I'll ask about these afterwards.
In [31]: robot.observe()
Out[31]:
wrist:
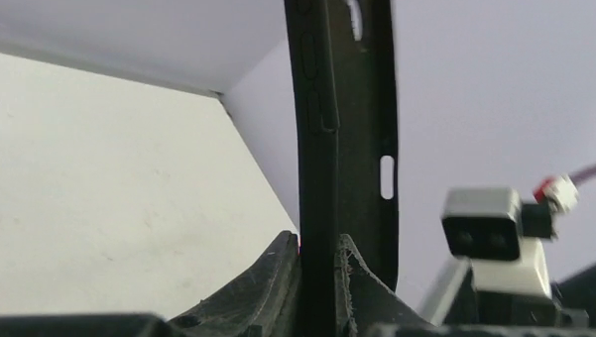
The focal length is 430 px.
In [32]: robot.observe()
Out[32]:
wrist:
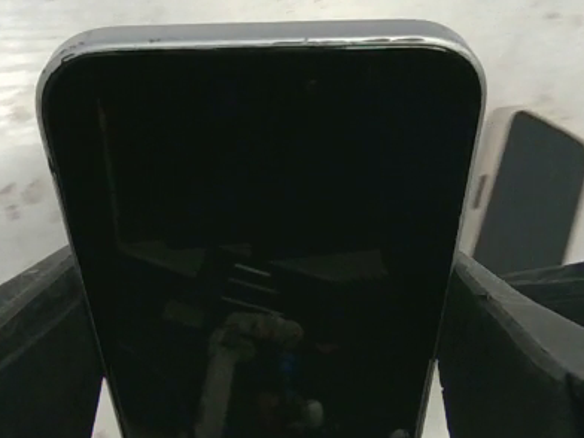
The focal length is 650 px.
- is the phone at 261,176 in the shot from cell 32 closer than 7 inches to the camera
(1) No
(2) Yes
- 2
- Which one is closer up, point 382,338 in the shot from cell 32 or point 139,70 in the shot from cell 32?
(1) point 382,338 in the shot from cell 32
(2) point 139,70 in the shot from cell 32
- 2
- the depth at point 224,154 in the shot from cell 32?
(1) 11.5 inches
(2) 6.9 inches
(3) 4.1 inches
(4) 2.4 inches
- 3
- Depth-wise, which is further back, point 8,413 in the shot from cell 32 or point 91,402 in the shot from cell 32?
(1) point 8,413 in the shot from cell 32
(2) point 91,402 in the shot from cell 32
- 2
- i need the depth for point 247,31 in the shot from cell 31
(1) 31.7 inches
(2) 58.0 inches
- 1
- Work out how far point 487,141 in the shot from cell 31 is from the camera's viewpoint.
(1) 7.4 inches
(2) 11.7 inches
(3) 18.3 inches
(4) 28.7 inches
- 4
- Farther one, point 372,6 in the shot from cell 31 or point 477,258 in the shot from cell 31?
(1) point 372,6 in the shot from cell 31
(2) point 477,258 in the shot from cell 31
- 2
